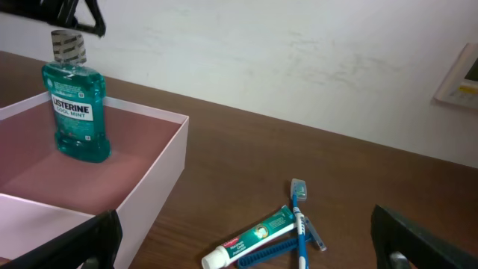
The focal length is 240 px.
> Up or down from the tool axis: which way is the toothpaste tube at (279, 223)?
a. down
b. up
a
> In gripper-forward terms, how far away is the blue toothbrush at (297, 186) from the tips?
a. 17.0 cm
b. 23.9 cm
b
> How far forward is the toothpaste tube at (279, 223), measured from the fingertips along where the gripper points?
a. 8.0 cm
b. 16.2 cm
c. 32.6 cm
b
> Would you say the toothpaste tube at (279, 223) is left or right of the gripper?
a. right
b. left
a
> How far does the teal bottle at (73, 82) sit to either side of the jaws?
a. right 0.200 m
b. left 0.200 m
b
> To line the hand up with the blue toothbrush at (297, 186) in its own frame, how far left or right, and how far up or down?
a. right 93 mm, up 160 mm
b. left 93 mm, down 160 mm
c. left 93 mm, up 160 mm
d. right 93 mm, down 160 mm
d
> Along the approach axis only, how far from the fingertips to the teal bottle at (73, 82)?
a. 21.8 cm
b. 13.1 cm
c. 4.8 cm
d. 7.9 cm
a
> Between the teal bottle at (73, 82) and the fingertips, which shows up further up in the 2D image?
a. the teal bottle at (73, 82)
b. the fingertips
a
